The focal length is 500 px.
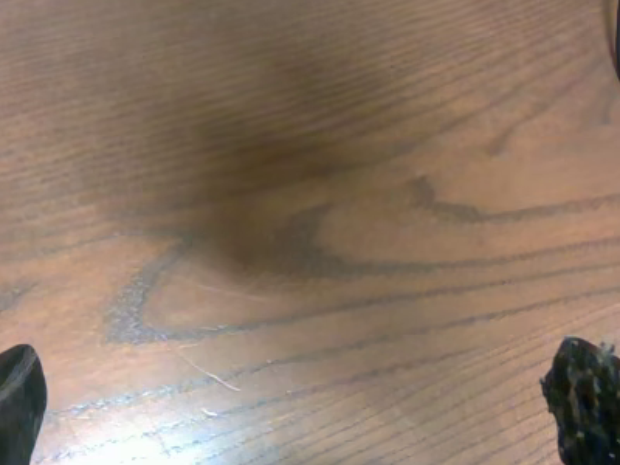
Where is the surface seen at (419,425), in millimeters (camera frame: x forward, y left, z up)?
(261, -55, -98)

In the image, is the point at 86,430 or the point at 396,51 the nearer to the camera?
the point at 86,430

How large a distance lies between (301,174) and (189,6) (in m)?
0.119

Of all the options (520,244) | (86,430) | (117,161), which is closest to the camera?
(86,430)

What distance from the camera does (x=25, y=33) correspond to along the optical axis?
0.882 feet

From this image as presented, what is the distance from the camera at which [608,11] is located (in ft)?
1.054

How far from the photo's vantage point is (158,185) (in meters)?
0.264

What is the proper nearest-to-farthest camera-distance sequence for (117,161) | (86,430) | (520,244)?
(86,430) → (117,161) → (520,244)

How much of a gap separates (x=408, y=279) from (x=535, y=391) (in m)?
0.088

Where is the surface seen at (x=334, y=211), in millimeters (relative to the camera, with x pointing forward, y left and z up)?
(274, -13, 12)

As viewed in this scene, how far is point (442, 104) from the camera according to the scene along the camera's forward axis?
0.966ft

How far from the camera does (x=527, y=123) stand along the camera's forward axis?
11.78 inches

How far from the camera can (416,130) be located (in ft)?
0.949

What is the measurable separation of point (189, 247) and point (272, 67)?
0.370 ft

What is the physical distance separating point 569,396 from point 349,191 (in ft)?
0.634

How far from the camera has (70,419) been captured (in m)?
0.238

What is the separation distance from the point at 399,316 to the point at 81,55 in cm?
22.6

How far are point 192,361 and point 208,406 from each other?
0.023 m

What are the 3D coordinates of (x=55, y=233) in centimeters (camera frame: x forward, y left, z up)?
(25.2, 13.1, 0.0)

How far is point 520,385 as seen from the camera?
27.1 centimetres

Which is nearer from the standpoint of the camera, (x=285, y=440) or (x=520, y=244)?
(x=285, y=440)

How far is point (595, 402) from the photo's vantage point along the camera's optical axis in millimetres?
85
